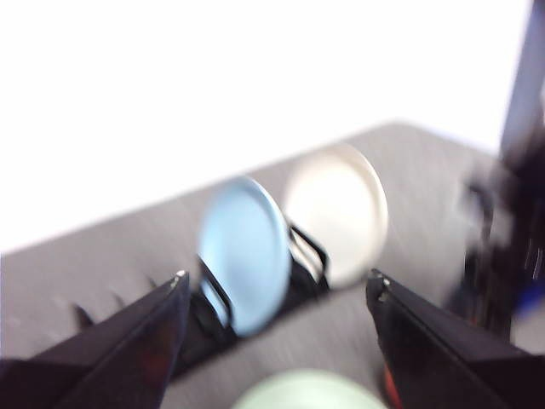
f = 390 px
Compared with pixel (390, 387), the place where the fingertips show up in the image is higher.
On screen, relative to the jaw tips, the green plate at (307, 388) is lower.
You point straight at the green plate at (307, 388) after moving 1 inch to the right and 11 inches down.
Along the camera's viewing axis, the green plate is 18 inches out.
